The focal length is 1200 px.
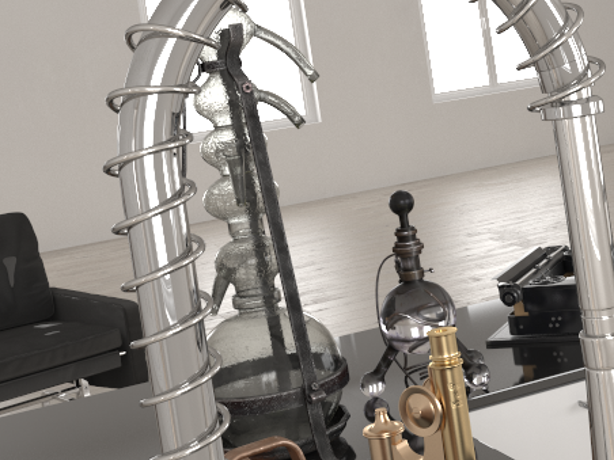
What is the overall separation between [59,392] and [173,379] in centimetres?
498

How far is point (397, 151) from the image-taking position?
13.3 meters

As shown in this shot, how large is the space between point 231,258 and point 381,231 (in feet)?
27.3

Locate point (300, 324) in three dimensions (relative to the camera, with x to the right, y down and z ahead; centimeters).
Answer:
(-1, 12, 162)

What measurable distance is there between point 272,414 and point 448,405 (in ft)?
2.22

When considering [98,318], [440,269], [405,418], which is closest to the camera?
[405,418]

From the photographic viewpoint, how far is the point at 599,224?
1.41 ft

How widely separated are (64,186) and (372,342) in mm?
10339

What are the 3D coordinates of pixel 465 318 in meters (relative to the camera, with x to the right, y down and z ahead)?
(0.30, 0.17, 2.33)

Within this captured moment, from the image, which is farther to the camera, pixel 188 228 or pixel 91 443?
pixel 91 443

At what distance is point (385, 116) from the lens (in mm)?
13264

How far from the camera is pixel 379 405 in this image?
1850 mm

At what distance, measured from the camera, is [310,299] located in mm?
7535

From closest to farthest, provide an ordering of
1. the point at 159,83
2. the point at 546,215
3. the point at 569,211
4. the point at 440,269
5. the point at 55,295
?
the point at 159,83
the point at 569,211
the point at 55,295
the point at 440,269
the point at 546,215

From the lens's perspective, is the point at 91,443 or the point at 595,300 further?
the point at 91,443

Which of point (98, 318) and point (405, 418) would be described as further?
point (98, 318)

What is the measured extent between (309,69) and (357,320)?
5054 mm

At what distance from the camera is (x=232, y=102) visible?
64.1 inches

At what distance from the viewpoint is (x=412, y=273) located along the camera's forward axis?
1848 millimetres

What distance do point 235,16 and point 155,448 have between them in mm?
651

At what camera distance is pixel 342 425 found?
1.68 metres

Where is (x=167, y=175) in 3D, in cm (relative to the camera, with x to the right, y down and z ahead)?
(-4, -2, 38)

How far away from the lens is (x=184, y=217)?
1.26 feet
